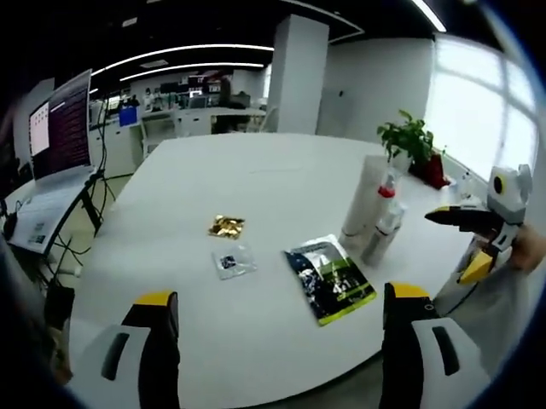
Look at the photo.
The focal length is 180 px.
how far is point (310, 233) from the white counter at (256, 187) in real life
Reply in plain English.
Somewhere around 22 cm.
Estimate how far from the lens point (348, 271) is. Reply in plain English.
29 cm or so.
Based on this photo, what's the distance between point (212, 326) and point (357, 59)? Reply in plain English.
Somewhere around 385 cm.
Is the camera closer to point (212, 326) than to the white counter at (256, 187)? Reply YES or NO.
YES
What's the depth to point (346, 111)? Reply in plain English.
I'd say 290 cm.
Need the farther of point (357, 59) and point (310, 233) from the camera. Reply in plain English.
Point (357, 59) is the more distant one.
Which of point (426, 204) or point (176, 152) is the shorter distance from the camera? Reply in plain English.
It's point (426, 204).
